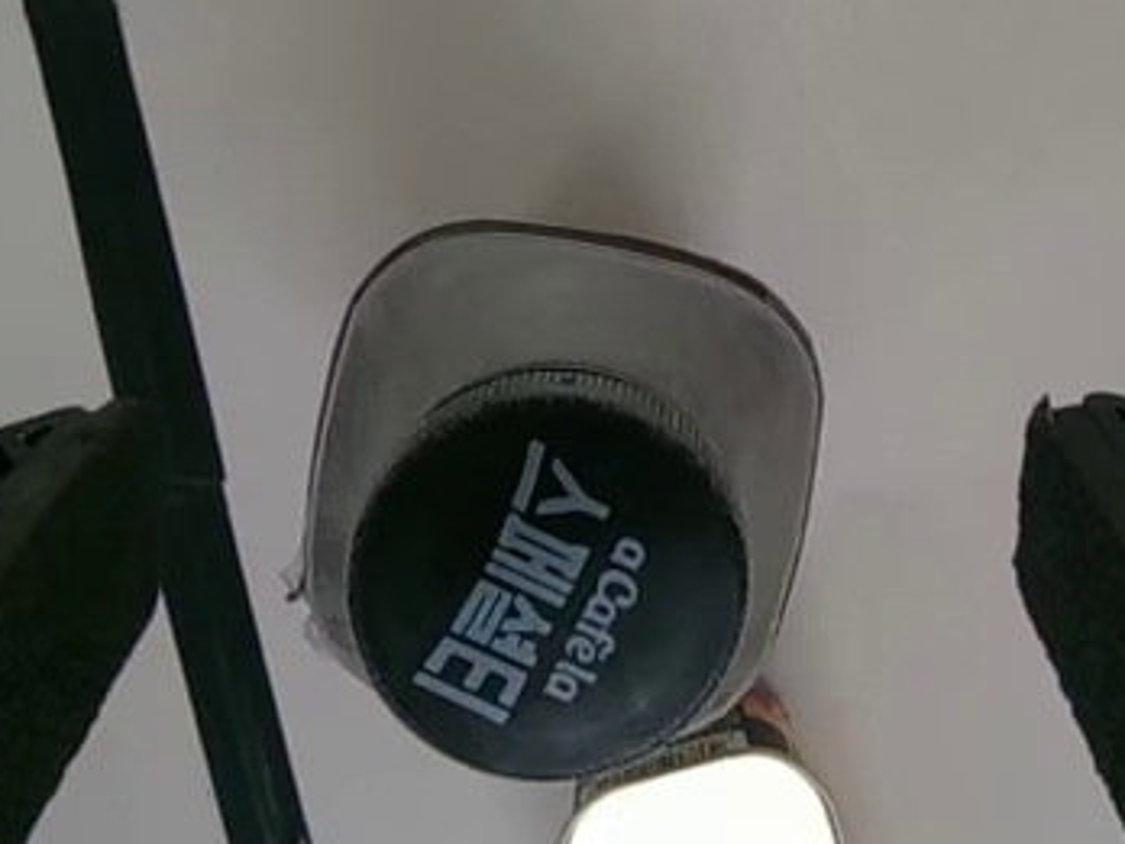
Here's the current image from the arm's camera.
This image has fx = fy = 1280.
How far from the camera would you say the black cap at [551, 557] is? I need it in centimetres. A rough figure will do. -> Maybe 12 centimetres.
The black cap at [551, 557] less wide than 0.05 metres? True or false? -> True.
